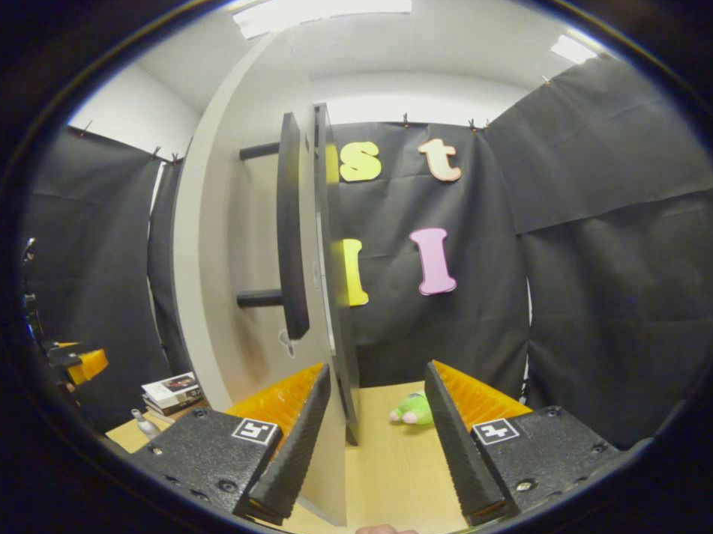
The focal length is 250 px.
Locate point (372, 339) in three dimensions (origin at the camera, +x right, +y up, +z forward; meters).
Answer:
(0.062, -0.341, 0.948)

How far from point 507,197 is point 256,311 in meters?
1.240

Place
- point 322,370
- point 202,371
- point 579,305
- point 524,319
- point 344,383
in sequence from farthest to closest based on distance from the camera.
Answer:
point 524,319 → point 579,305 → point 344,383 → point 322,370 → point 202,371

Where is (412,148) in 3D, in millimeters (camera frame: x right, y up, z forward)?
(277, 696, 1075)

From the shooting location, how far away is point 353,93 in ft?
4.076

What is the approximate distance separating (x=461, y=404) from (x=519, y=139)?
1.277m

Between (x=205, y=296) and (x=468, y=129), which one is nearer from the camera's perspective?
(x=205, y=296)

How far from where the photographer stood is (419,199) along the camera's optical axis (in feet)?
3.351

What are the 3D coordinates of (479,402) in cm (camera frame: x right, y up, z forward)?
(5.5, -7.1, 8.2)

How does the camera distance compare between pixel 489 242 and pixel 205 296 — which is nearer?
pixel 205 296

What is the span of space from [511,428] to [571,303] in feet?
3.329

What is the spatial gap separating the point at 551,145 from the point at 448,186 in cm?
56.6

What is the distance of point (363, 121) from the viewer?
3.767ft

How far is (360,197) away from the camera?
3.404ft

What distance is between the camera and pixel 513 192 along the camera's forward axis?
3.023 feet

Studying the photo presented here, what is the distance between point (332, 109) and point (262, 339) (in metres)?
1.574

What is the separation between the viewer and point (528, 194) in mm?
831

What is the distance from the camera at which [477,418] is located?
7.0 centimetres

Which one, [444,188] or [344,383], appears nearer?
[344,383]

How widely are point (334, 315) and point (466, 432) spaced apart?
40.8 cm

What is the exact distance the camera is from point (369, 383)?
3.036 feet

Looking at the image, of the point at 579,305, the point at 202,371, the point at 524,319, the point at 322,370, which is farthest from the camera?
the point at 524,319

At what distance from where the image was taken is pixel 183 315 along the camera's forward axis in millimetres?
91
